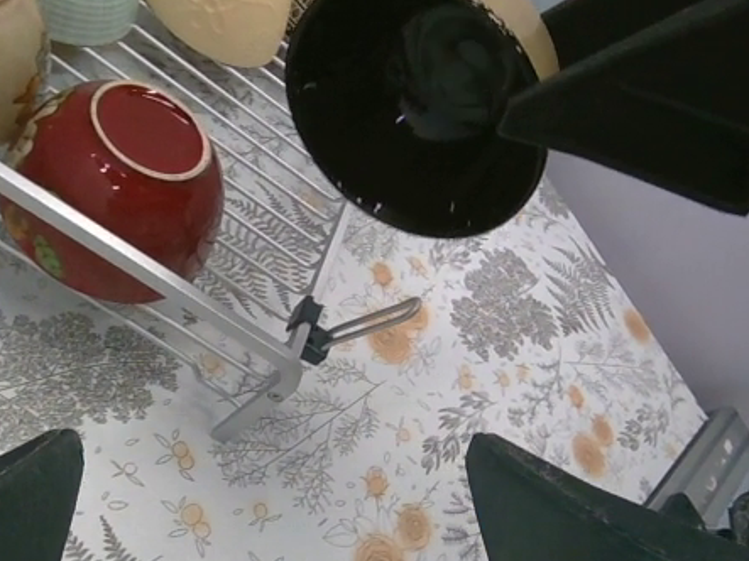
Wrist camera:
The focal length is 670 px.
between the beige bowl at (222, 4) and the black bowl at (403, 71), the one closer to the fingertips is the black bowl.
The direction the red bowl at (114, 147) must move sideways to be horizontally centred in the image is right.
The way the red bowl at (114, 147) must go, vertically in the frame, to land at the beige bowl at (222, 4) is up.
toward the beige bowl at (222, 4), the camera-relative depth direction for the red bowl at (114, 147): farther
